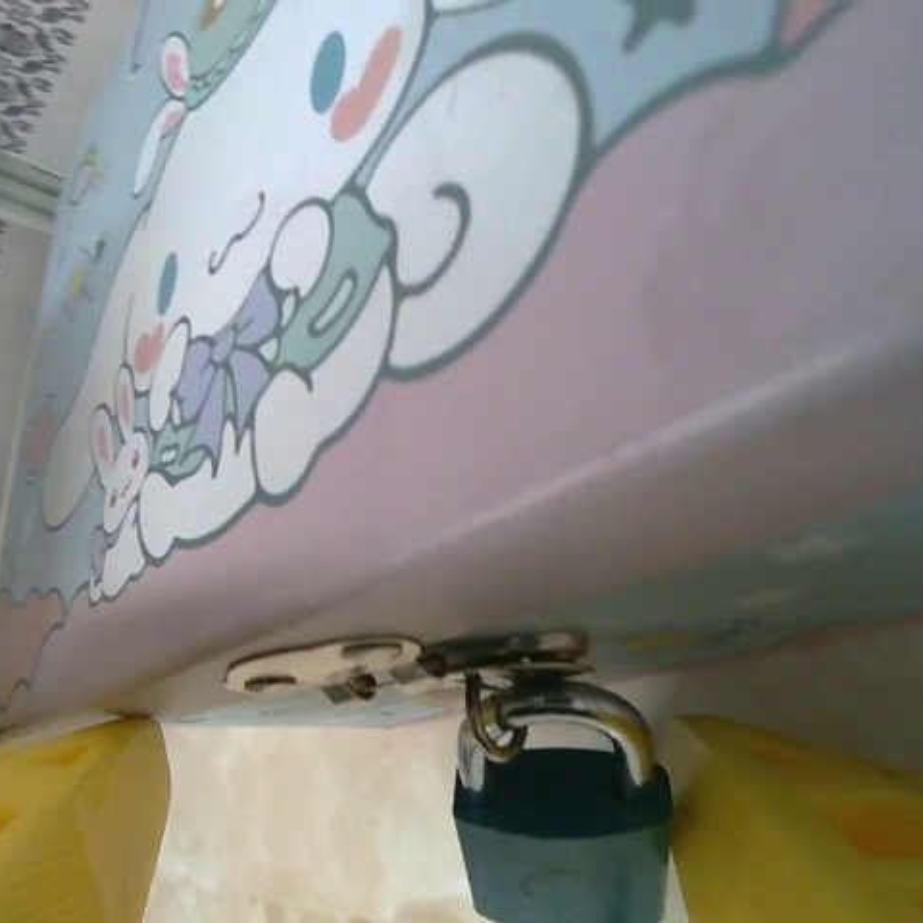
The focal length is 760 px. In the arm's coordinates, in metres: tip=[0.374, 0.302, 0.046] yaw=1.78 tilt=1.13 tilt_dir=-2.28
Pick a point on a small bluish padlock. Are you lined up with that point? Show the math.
Small bluish padlock: at (564, 847)
Going straight down, the gripper lands at: (613, 752)
Error right in the image ~ 0.019 m (measured parallel to the ground, though from here the point appears left of the landing spot)
Error up in the image ~ -0.009 m
Image right, in the arm's axes = (cos(yaw), sin(yaw)) = (cos(1.78), sin(1.78)) = (-0.208, 0.978)
Image up, in the arm's axes = (-sin(yaw), cos(yaw)) = (-0.978, -0.208)
Move = error right * image right + error up * image up = 0.019 * (-0.208, 0.978) + (-0.009) * (-0.978, -0.208) = (0.005, 0.020) m
New position = tip + move = (0.374, 0.302) + (0.005, 0.020) = (0.379, 0.322) m
Distance to move = sqrt(0.005**2 + 0.020**2) = 0.021 m
Lined up (within 0.02 m)? 0.021 >= 0.02, so no
